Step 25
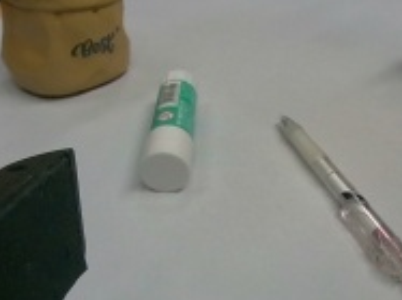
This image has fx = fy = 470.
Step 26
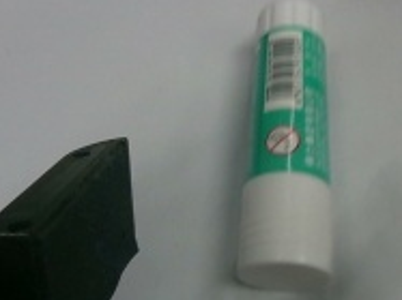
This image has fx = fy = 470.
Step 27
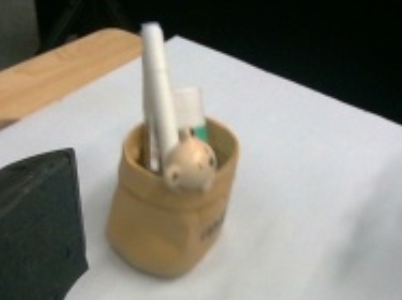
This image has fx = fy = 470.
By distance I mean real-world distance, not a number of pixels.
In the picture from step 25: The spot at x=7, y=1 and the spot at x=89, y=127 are 3.7 inches apart.
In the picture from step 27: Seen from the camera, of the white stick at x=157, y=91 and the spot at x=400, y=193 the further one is the spot at x=400, y=193.
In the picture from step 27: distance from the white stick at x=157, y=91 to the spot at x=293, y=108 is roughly 10.0 inches
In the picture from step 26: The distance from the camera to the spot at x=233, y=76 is 6.8 inches.
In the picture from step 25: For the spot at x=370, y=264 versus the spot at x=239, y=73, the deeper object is the spot at x=239, y=73.
